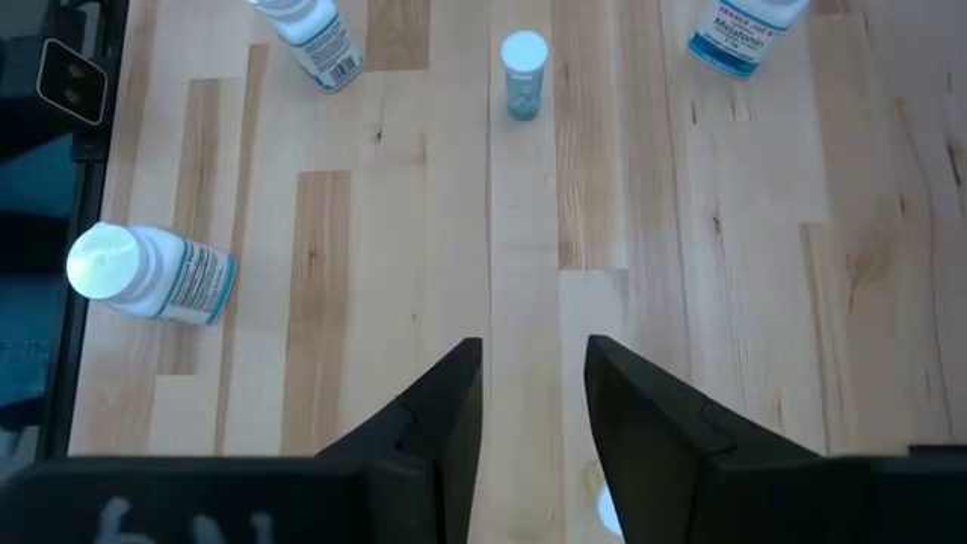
Input: A crop window starts centred on the image; to move it farther from the bottle at (x=159, y=277), should it slide right or left?
Output: Right
Input: Say the white cap at (x=106, y=256) is blown rightward. Does it drift toward the middle or the edge of the image?
Output: The middle
